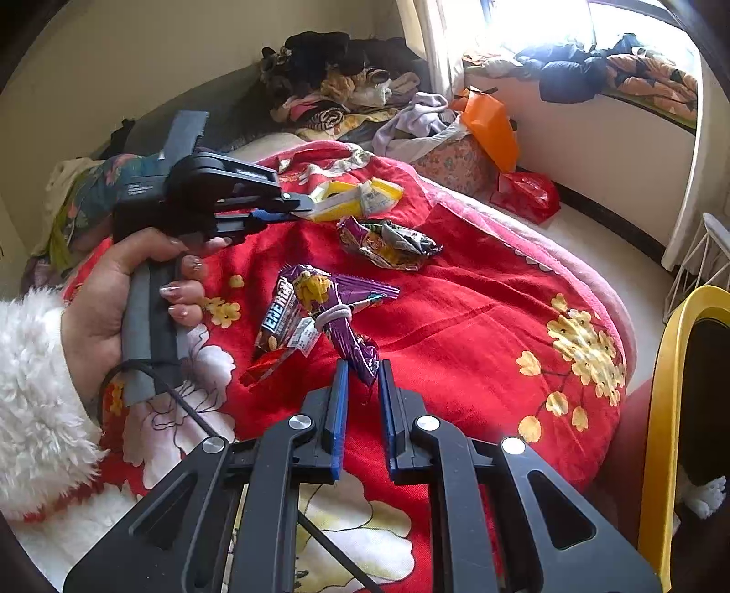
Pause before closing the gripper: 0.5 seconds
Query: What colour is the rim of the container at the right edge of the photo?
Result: Yellow
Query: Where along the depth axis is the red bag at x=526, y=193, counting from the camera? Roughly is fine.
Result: 107 centimeters
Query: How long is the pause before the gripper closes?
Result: The pause before the gripper closes is 0.5 seconds.
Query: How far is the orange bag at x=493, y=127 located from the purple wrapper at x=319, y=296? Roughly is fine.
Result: 137 centimeters
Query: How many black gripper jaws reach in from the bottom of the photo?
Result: Two jaws
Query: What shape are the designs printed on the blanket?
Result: The designs are shaped like flowers.
